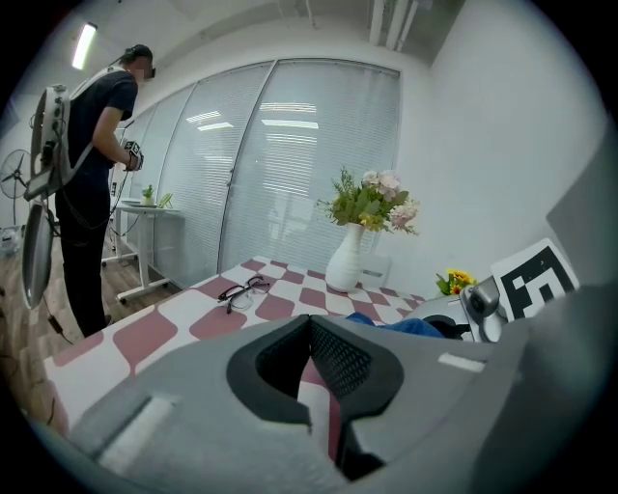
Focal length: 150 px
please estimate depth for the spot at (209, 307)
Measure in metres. 0.21 metres
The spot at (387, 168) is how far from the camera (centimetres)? 79 centimetres
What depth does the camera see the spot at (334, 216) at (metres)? 0.42 metres
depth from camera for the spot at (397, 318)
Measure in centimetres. 31 centimetres
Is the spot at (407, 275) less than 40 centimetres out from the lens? No
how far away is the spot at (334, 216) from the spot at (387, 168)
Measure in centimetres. 69 centimetres
